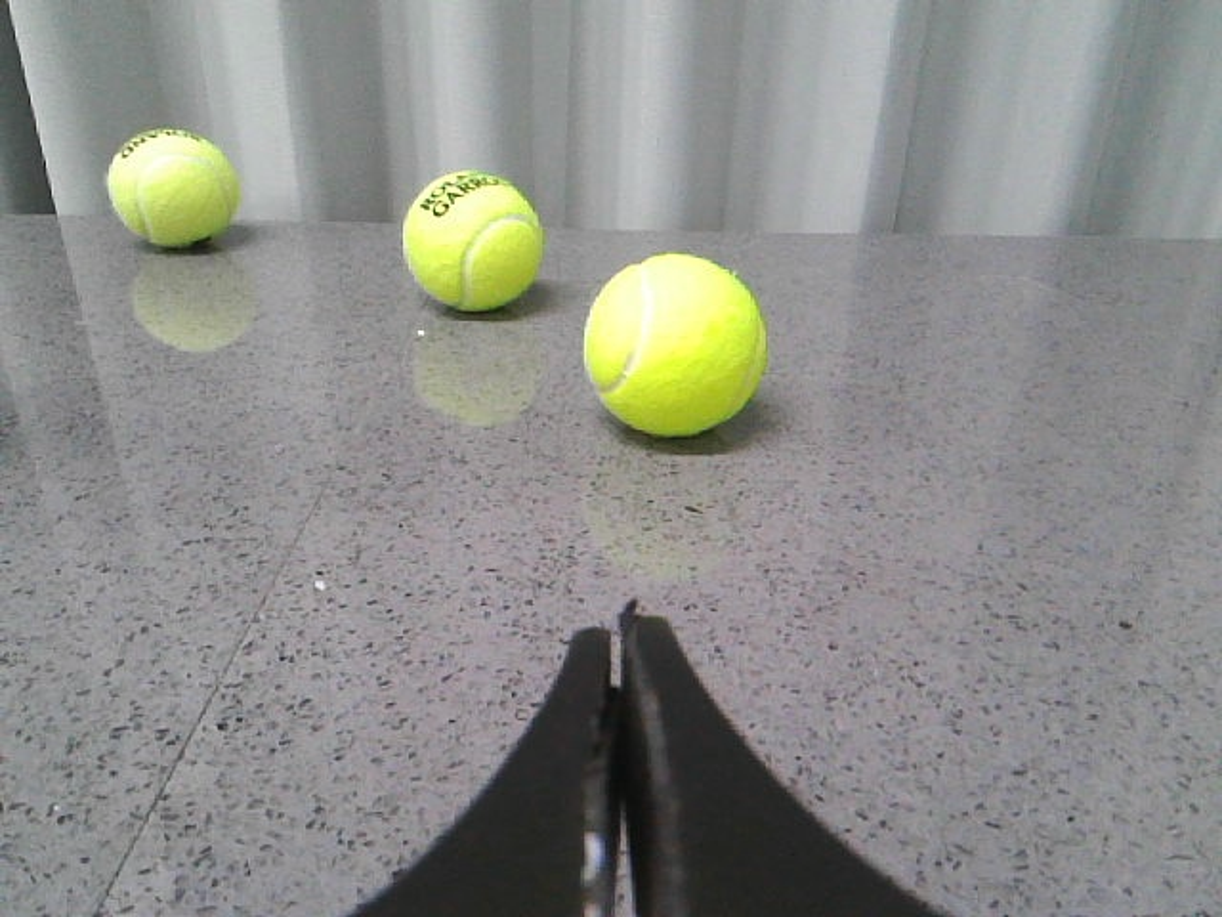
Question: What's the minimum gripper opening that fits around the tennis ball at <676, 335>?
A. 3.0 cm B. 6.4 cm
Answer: B

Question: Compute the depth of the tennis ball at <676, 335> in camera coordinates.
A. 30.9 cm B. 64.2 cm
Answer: A

